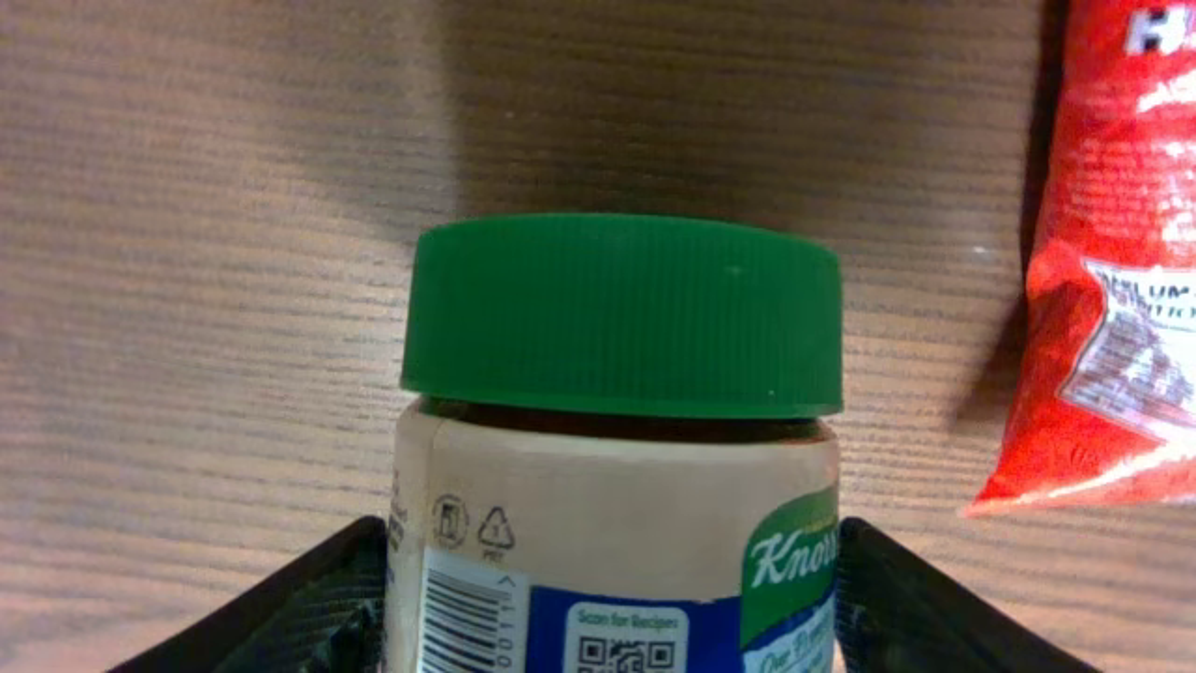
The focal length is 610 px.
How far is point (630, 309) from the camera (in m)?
0.07
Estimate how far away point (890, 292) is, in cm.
13.0
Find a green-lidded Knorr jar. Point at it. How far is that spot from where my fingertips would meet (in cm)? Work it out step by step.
Where the fingertips would meet: at (596, 552), depth ≈ 9.5 cm
Green-lidded Knorr jar: at (617, 449), depth ≈ 6.6 cm
Ahead = object depth − fingertip depth = 6.6 − 9.5 = -2.9 cm
Right of the fingertips ≈ 0.3 cm
Down from the fingertips ≈ -2.1 cm
Distance = √(ahead² + right² + down²) = √((-2.9)² + 0.3² + (-2.1)²) = 3.6 cm
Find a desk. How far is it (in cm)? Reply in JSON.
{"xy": [189, 225], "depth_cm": 12.7}
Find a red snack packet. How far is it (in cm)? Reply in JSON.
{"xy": [1122, 264], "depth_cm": 10.1}
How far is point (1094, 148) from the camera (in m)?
0.10
